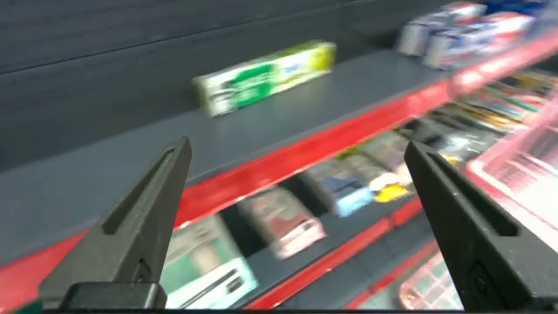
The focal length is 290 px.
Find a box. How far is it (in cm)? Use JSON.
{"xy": [237, 86], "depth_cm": 40.6}
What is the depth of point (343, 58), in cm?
55.5
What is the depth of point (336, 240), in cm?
73.6
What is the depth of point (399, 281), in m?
1.134
